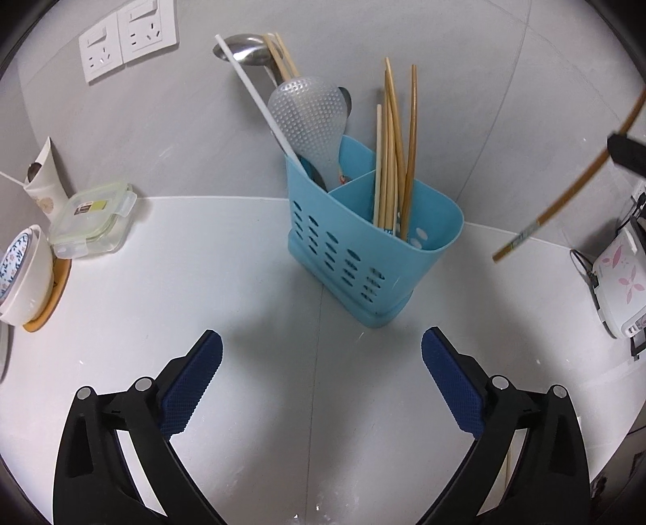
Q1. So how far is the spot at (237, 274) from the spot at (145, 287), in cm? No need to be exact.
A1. About 13 cm apart.

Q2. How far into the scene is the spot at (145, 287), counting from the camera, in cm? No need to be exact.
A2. I'd say 26 cm.

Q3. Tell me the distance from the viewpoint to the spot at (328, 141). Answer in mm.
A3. I'd estimate 199 mm.

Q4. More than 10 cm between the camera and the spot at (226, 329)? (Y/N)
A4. Y.

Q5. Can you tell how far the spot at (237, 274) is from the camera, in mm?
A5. About 286 mm from the camera.

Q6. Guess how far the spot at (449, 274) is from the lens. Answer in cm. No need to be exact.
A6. 31 cm, roughly.

